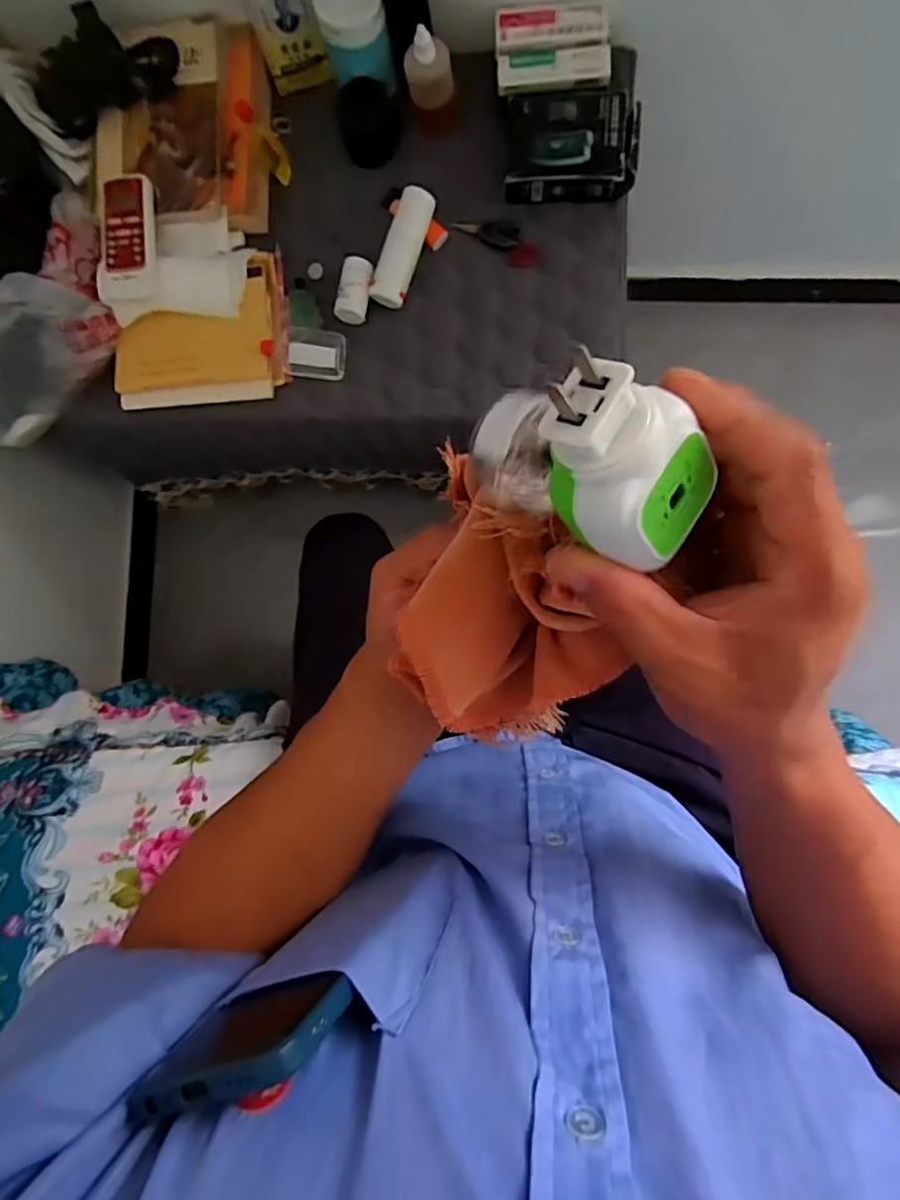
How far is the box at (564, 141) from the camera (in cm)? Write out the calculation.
Edge pixels: (506, 143), (640, 143)
Actual size ≈ 13.9 cm
Size in the image = 640 − 506 = 134 px
Focal length ≈ 590 px
Depth = focal length × actual size / size in the image = 590 × 13.9 / 134 = 61.2 cm
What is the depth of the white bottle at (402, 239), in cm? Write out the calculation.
Edge pixels: (422, 188), (383, 306)
Actual size ≈ 13.4 cm
Size in the image = √((422 − 383)² + (306 − 188)²) = 124 px
Depth = focal length × actual size / size in the image = 590 × 13.4 / 124 = 63.8 cm
